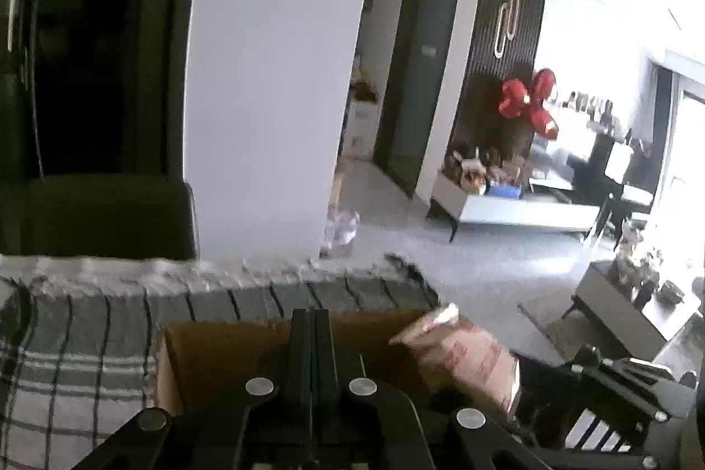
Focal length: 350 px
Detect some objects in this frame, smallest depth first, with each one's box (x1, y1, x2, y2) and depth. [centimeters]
- dark chair: [20, 174, 198, 260], 54.7 cm
- plastic bag: [321, 206, 360, 254], 172.1 cm
- red balloon: [530, 106, 559, 141], 193.7 cm
- red balloon: [498, 79, 531, 119], 200.7 cm
- red balloon: [532, 68, 556, 105], 200.7 cm

